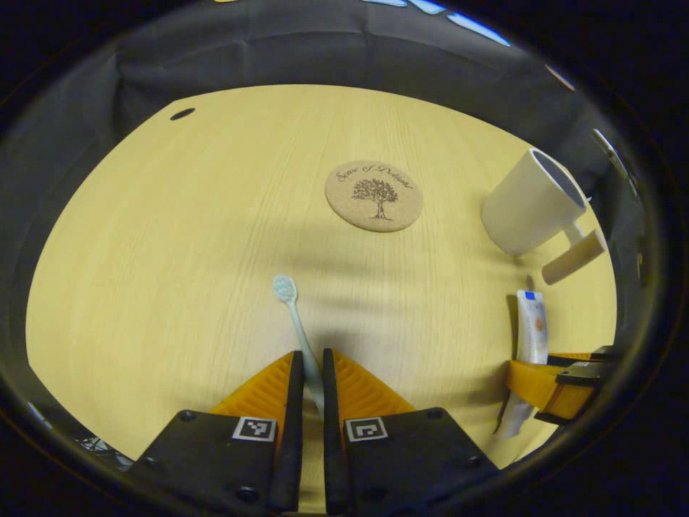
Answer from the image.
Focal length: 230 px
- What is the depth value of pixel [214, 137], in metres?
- Roughly 0.238 m
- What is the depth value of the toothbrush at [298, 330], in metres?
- Roughly 0.148 m
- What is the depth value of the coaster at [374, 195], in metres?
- Roughly 0.208 m
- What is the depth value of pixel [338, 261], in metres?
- Roughly 0.177 m
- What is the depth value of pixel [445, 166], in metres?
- Roughly 0.256 m
